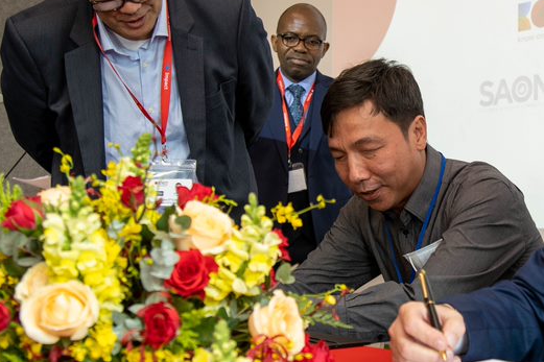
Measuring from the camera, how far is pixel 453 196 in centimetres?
230

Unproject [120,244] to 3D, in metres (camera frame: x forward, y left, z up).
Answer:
(1.16, 0.17, -0.07)

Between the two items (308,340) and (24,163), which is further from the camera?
(24,163)

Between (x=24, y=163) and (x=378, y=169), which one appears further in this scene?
(x=24, y=163)

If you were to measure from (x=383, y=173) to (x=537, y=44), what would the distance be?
2.53 feet

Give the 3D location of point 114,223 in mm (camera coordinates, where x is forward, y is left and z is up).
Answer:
(1182, 179, -49)

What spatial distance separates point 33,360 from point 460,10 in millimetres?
2168

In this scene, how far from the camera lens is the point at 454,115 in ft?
10.0

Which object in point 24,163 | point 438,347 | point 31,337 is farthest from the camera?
point 24,163

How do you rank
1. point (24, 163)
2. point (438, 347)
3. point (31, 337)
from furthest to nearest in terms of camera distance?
1. point (24, 163)
2. point (438, 347)
3. point (31, 337)

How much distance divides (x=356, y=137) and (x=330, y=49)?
2.42 meters

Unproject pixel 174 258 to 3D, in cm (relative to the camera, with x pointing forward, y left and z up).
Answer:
(112, 11, -8)

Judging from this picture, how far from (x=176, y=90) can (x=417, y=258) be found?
69 centimetres

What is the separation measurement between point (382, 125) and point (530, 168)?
70cm

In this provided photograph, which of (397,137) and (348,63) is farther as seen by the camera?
(348,63)

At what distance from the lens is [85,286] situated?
110 cm

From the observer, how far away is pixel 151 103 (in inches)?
93.9

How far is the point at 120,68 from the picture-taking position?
238 cm

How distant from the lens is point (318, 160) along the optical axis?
3.61 metres

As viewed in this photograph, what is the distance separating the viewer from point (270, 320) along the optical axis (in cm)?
115

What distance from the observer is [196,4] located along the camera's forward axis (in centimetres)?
241

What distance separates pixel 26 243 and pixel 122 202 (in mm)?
115

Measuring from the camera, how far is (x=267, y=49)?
2.58 metres
